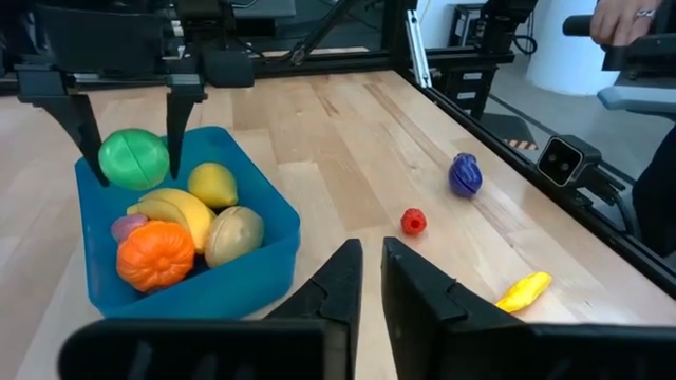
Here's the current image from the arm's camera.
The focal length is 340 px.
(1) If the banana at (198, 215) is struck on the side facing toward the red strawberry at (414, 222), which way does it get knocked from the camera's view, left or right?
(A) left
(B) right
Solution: A
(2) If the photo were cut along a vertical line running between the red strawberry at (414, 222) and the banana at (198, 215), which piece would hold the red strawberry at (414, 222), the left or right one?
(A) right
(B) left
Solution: A
